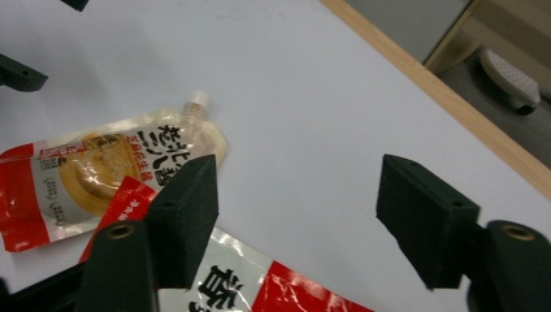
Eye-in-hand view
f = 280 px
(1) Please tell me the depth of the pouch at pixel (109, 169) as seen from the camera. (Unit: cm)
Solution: 20.7
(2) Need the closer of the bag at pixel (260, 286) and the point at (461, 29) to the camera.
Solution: bag at pixel (260, 286)
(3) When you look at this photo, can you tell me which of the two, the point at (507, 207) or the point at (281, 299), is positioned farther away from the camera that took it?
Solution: point at (507, 207)
